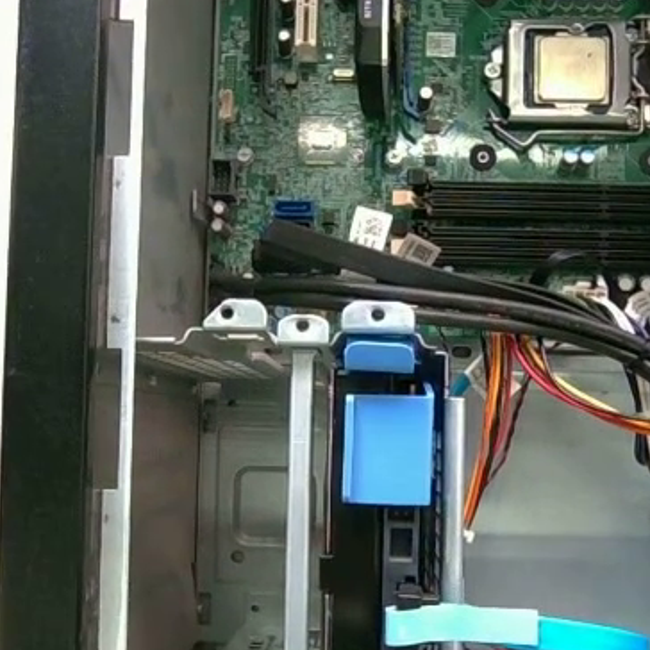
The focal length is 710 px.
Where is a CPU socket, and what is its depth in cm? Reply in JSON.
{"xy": [565, 79], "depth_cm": 30.5}
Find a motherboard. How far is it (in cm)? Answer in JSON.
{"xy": [565, 133], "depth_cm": 30.7}
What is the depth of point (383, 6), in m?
0.243
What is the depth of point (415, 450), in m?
0.165
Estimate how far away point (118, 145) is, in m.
0.160
